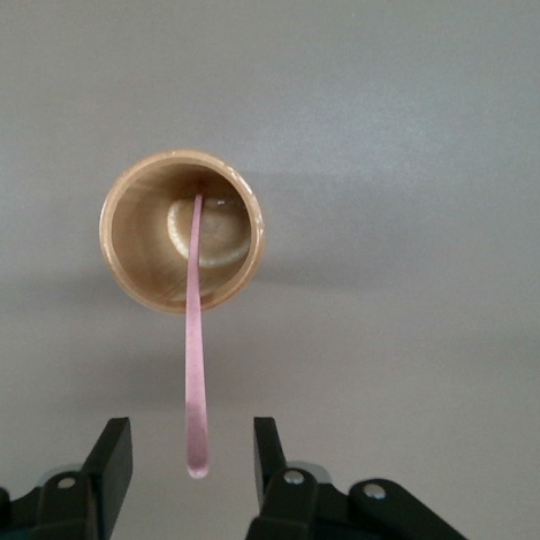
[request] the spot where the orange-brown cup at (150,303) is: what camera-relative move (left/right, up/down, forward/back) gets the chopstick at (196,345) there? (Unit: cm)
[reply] 2.6 centimeters to the left, 1.7 centimeters up and 3.7 centimeters forward
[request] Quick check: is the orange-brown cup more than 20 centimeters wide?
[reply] No
